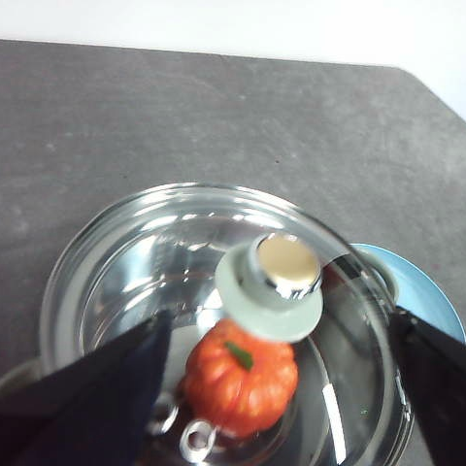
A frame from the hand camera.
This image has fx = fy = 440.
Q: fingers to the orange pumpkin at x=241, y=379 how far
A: 182 millimeters
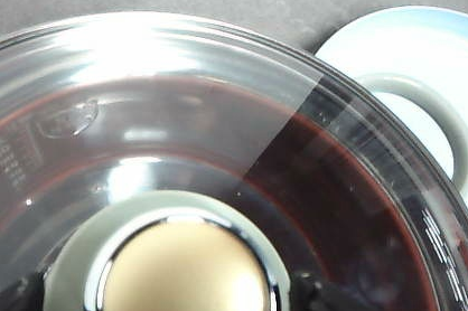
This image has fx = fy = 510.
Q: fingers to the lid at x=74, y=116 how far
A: 103 millimeters
